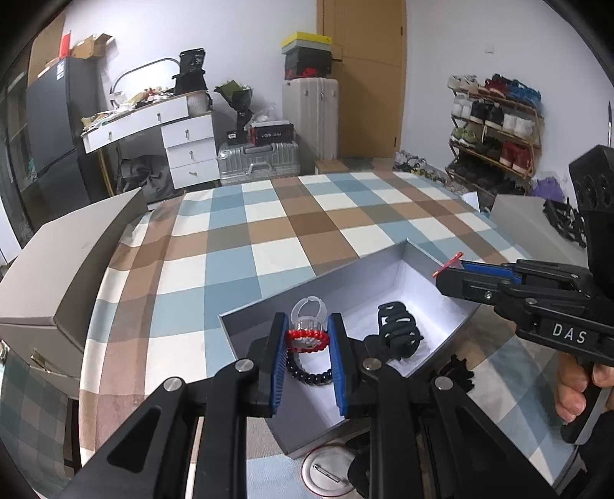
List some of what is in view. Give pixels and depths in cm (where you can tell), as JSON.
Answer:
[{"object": "checked cloth", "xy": [268, 237], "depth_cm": 32.4}, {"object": "round badge", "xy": [325, 470]}, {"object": "grey box", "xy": [245, 326], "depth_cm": 16.1}, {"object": "black hair clip", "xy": [396, 332], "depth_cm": 15.9}, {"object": "black bead bracelet", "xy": [309, 377]}, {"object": "red-topped clear ring", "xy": [307, 337]}]

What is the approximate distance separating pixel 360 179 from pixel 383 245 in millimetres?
256

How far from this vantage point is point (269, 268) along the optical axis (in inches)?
10.89

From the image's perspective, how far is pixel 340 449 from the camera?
0.414 ft

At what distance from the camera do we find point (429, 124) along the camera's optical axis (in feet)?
5.30

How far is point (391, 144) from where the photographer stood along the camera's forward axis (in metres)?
2.06

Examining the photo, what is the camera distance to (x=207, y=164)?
1.35 metres

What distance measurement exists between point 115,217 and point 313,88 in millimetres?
1378

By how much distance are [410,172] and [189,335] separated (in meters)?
1.75

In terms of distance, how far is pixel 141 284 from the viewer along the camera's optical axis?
9.76 inches

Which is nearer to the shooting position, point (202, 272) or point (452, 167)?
point (202, 272)

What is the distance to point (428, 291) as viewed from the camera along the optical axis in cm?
20.7

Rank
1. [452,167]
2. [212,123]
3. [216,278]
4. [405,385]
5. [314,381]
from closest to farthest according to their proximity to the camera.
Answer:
1. [405,385]
2. [314,381]
3. [216,278]
4. [212,123]
5. [452,167]

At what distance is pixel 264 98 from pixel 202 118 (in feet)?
1.99

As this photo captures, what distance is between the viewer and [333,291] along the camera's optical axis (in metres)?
0.19

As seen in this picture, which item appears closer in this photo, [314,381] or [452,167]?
[314,381]

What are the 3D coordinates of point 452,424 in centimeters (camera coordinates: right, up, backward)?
(4.1, -4.6, -4.6)

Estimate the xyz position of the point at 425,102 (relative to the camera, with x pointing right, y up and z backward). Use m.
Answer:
(1.049, 1.417, -1.547)
